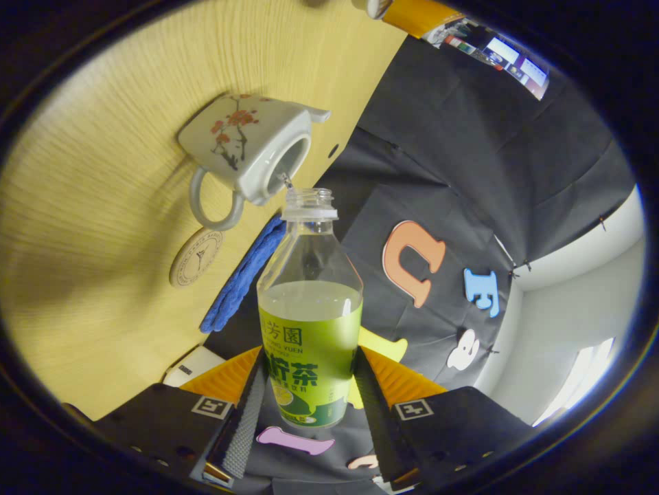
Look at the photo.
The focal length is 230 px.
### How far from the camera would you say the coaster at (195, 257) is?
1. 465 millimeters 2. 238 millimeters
2

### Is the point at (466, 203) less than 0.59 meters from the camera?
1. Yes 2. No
2

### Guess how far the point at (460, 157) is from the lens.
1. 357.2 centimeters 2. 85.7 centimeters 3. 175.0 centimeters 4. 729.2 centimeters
2

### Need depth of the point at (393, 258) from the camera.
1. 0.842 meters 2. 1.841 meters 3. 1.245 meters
1

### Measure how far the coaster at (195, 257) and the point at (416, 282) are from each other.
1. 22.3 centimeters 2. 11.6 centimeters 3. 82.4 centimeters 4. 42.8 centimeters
3

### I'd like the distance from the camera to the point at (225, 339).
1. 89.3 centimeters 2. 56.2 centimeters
2

